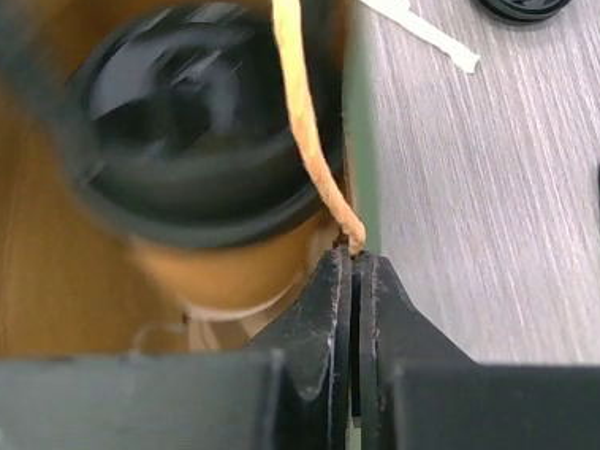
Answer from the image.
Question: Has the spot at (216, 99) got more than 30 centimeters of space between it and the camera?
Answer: No.

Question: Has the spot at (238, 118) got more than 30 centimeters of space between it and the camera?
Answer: No.

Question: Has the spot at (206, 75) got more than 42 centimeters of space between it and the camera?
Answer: No.

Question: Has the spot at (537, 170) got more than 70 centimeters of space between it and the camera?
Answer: No.

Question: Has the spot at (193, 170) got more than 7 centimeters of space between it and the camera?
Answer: Yes.

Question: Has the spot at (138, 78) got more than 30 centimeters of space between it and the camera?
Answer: No.

